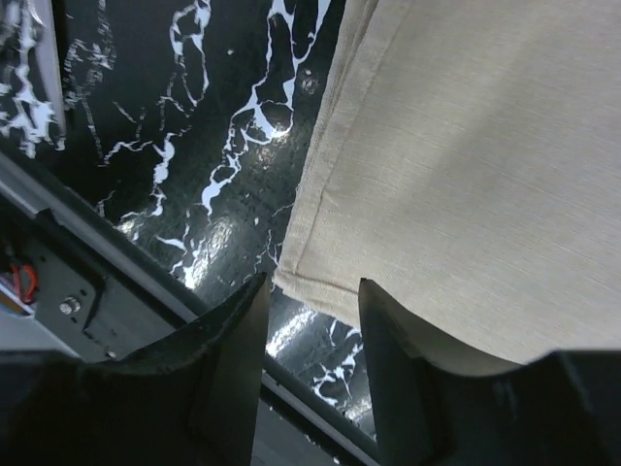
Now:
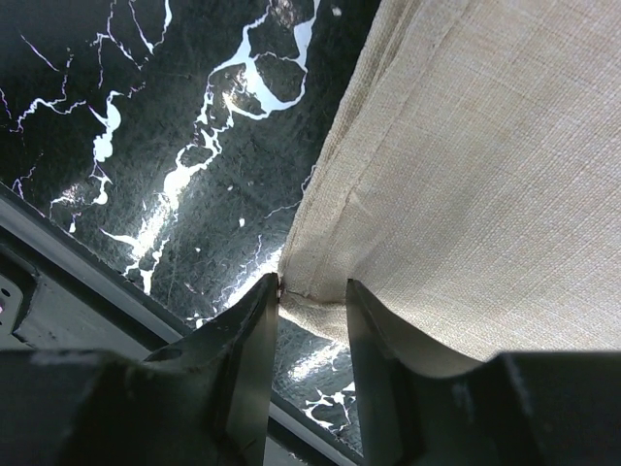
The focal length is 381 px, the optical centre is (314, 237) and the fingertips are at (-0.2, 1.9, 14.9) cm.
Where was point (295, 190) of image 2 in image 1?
[291, 193]
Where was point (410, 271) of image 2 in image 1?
[375, 247]
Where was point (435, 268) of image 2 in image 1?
[392, 244]
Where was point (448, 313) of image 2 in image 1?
[409, 281]
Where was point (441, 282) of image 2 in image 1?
[398, 255]
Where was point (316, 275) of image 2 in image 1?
[302, 256]
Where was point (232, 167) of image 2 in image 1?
[248, 179]
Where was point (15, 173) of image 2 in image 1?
[98, 197]
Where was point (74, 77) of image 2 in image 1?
[145, 125]
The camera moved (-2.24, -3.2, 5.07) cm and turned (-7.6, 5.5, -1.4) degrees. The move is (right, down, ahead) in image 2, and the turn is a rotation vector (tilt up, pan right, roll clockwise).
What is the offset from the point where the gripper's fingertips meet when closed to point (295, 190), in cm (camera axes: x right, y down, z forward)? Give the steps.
Match in image 1: (291, 193)
Lens distortion: small
With the camera's turn undone = (291, 193) rotated by (7.6, -5.5, 1.4) degrees = (255, 139)
Disparity in y = 139 - 190 = -51 px
Pixels from centre = 139 - 237 = -98 px
Depth = (focal length * move down - pixels from centre * move ahead) / disparity = (381 * (-3.2) - (-98) * 5.07) / (-51) = (-1219.2 - (-496.86)) / (-51) = -722.34 / (-51) = 14.2 cm
Right of the camera = (x - centre x) * depth / focal length = (295 - 314) * 14.2 / 381 = -0.7 cm
Down from the camera = (y - centre y) * depth / focal length = (190 - 237) * 14.2 / 381 = -1.8 cm
From the fingertips = (right, down, depth) - fingertips = (-0.7, -1.8, 14.2) - (-0.2, 1.9, 14.9) = (-0.5, -3.7, -0.7) cm
Between the fingers? no
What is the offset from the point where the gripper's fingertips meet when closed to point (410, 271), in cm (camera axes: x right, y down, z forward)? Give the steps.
Match in image 1: (375, 247)
Lens distortion: small
With the camera's turn undone = (375, 247) rotated by (7.6, -5.5, 1.4) degrees = (338, 197)
Disparity in y = 197 - 271 = -74 px
Pixels from centre = 197 - 237 = -40 px
Depth = (focal length * move down - pixels from centre * move ahead) / disparity = (381 * (-3.2) - (-40) * 5.07) / (-74) = (-1219.2 - (-202.8)) / (-74) = -1016.4 / (-74) = 13.7 cm
Right of the camera = (x - centre x) * depth / focal length = (410 - 314) * 13.7 / 381 = 3.5 cm
Down from the camera = (y - centre y) * depth / focal length = (271 - 237) * 13.7 / 381 = 1.2 cm
From the fingertips = (right, down, depth) - fingertips = (3.5, 1.2, 13.7) - (-0.2, 1.9, 14.9) = (3.7, -0.7, -1.2) cm
Between the fingers? maybe
